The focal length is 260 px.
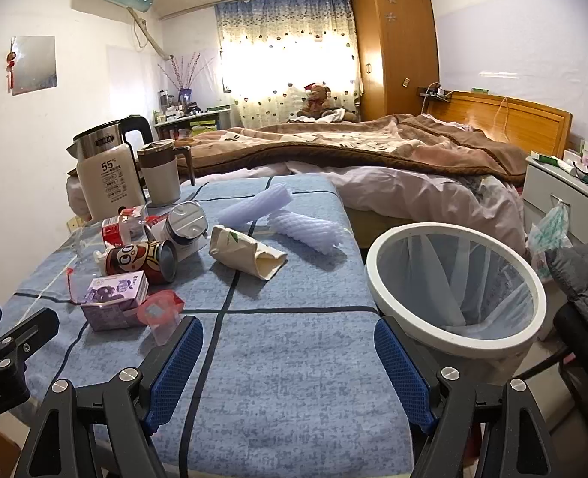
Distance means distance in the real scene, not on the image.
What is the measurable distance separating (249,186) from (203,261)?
0.28 metres

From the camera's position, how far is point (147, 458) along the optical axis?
0.124ft

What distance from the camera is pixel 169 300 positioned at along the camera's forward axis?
20.9 centimetres

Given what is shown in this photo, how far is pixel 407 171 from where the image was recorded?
2.460 ft

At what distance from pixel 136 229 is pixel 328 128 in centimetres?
181.6

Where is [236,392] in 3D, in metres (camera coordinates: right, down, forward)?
(-0.041, 0.111, 0.166)

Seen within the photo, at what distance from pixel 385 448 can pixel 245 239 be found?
0.746ft

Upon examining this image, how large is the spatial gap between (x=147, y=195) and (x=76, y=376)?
53.8 centimetres

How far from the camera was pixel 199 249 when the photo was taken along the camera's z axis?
0.35 metres

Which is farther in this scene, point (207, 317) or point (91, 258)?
point (91, 258)

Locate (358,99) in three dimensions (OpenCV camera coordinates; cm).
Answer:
(71.5, -153.2, 255.1)

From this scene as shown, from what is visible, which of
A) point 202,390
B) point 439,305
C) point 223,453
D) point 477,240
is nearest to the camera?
point 223,453

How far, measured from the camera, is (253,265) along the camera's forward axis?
269 millimetres

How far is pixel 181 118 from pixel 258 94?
88.2cm

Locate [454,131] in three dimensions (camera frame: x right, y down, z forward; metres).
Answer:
(0.986, -0.672, 1.309)

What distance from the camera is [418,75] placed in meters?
1.80

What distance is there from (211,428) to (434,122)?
1995 millimetres

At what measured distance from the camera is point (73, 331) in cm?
20.8

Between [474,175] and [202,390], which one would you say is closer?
[202,390]

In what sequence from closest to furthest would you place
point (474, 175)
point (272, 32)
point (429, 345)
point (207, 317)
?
1. point (429, 345)
2. point (207, 317)
3. point (474, 175)
4. point (272, 32)

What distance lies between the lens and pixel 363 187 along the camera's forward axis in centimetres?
73.9

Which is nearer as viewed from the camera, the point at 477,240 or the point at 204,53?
the point at 477,240

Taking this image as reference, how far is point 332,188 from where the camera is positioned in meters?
0.54
